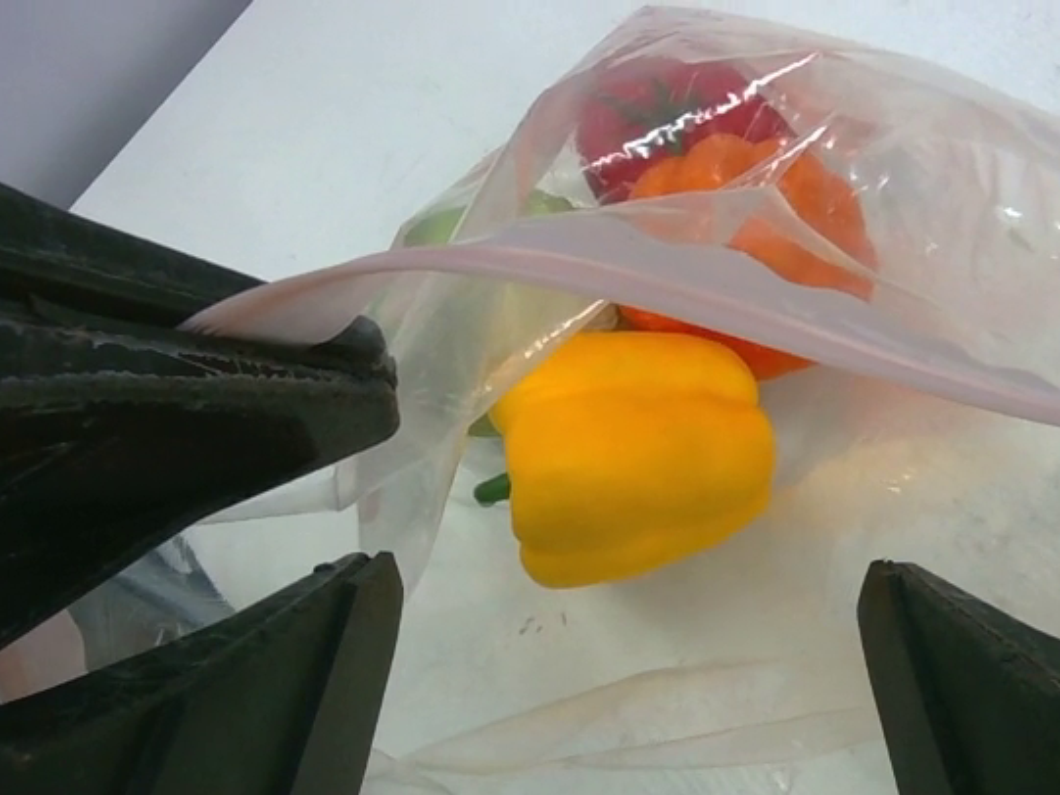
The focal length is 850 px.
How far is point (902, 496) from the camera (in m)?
0.307
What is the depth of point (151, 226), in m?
0.451
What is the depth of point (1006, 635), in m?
0.102
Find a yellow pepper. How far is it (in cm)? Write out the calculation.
Location: (635, 429)
Opposite edges: (580, 333), (658, 566)
Span in the image = sqrt((658 - 580)^2 + (566 - 333)^2) = 246 px
True span: about 7.1 cm
Distance = focal length * true span / span in the image = 850 * 7.1 / 246 = 24.5 cm
